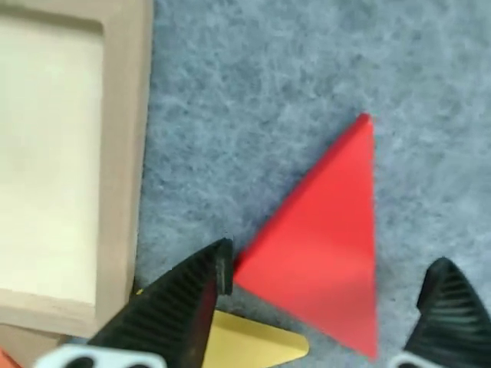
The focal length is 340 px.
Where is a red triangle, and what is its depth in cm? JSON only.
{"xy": [323, 238], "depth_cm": 10.8}
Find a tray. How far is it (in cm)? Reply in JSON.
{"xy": [126, 153], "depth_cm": 10.0}
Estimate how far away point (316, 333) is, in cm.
13.9
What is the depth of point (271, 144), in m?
0.107
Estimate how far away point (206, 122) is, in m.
0.105
